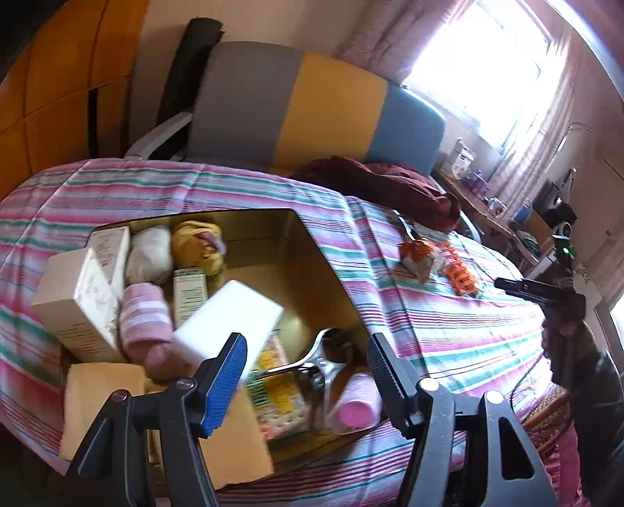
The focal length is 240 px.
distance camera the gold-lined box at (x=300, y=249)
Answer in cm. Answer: Maybe 29.9 cm.
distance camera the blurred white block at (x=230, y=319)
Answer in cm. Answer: Maybe 17.3 cm.
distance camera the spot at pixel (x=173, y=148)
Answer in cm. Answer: Maybe 80.1 cm.
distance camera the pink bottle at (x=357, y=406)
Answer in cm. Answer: Maybe 14.0 cm.
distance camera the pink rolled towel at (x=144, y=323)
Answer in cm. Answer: Maybe 15.1 cm.
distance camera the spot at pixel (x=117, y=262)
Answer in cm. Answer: Maybe 17.8 cm.
